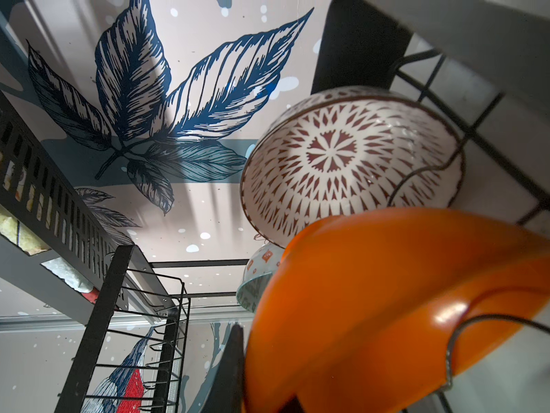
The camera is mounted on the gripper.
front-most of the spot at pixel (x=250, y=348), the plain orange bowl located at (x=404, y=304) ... plain orange bowl located at (x=404, y=304)
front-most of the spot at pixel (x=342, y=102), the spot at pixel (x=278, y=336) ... spot at pixel (x=278, y=336)
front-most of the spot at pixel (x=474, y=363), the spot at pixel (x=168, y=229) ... spot at pixel (x=474, y=363)
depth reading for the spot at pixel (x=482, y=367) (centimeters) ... 11.4
